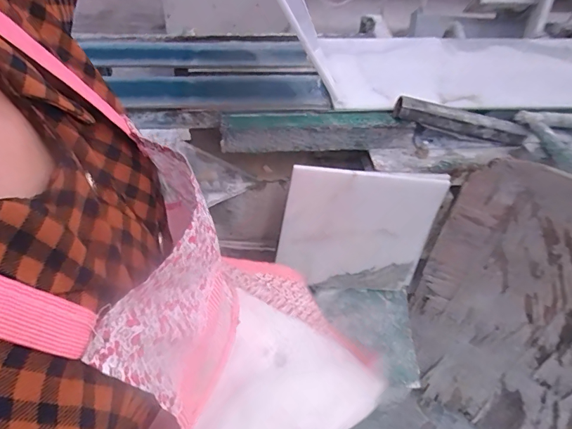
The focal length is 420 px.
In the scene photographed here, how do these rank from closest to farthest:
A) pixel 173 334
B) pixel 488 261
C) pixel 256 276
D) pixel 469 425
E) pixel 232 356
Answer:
pixel 173 334, pixel 232 356, pixel 256 276, pixel 488 261, pixel 469 425

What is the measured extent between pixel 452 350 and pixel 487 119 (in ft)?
1.943

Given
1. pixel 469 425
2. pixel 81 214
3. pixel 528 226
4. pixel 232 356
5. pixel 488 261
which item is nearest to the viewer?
pixel 81 214

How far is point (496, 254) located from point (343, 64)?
516 mm

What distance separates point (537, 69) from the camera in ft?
3.136

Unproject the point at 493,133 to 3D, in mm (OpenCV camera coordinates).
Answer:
(410, -160, 819)

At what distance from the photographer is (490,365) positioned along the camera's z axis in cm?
100.5

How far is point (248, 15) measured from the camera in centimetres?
168.5

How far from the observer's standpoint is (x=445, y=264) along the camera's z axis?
3.084 feet

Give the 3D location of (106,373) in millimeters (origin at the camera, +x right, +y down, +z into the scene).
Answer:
(-79, 70, 182)

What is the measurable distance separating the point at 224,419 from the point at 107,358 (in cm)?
22.3

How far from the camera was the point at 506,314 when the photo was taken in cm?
90.9

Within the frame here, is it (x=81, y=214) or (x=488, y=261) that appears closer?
(x=81, y=214)

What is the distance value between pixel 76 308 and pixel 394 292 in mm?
884

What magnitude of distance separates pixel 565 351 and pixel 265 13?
1.483 metres

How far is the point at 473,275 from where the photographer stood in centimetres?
91.4

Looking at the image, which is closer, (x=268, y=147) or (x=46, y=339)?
(x=46, y=339)

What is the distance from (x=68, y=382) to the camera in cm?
16.9

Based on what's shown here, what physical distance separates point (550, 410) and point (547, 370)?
12.7 centimetres

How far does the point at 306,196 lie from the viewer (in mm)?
800

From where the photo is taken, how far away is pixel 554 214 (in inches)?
29.20

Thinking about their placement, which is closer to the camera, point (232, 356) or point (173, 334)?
point (173, 334)

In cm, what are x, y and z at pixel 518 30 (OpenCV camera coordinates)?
(65.8, -51.9, 117.2)
